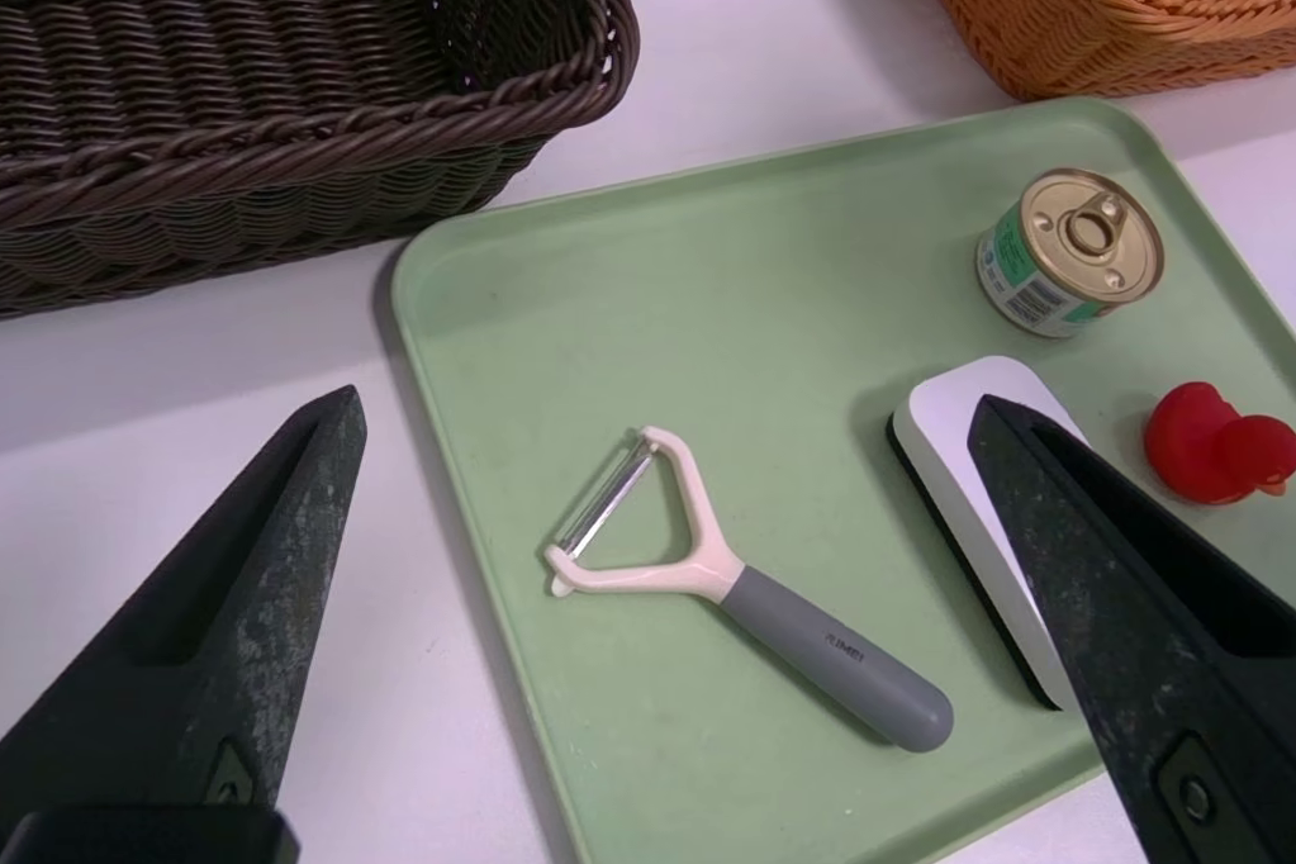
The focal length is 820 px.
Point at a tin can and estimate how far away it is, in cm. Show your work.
Location: (1072, 254)
Opposite edges: (1009, 318), (1131, 196)
Size in the image = √((1131 − 1009)² + (318 − 196)²) = 173 px
Actual size ≈ 7.3 cm
Depth = focal length × actual size / size in the image = 820 × 7.3 / 173 = 34.6 cm
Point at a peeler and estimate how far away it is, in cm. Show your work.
Location: (902, 706)
Opposite edges: (594, 498), (911, 751)
Size in the image = √((911 − 594)² + (751 − 498)²) = 406 px
Actual size ≈ 13.3 cm
Depth = focal length × actual size / size in the image = 820 × 13.3 / 406 = 26.9 cm
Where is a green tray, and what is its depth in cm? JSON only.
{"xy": [722, 304], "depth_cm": 33.2}
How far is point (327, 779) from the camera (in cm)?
24.5
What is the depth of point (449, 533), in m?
0.28
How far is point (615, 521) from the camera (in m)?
0.29
